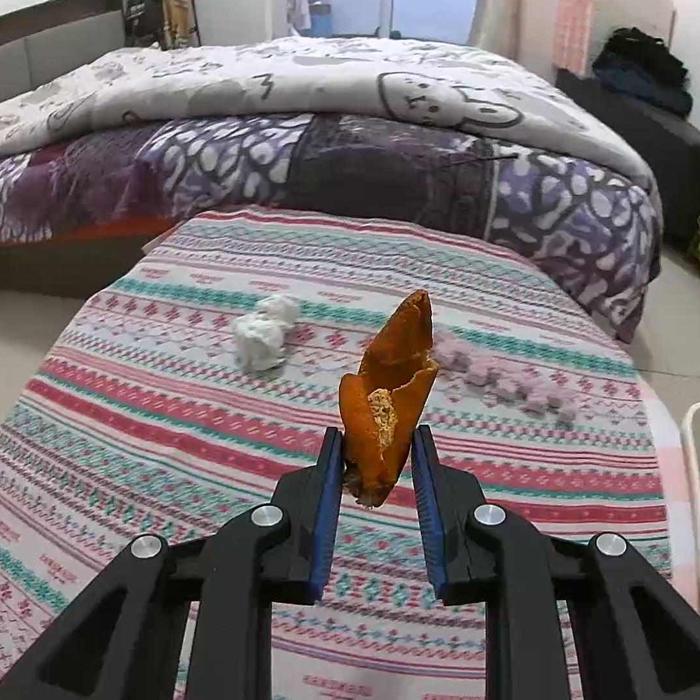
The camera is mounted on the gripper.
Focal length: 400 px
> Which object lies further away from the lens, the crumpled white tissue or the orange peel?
the crumpled white tissue
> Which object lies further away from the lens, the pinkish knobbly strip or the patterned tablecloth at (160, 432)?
the pinkish knobbly strip
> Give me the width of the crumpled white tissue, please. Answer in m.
0.052 m
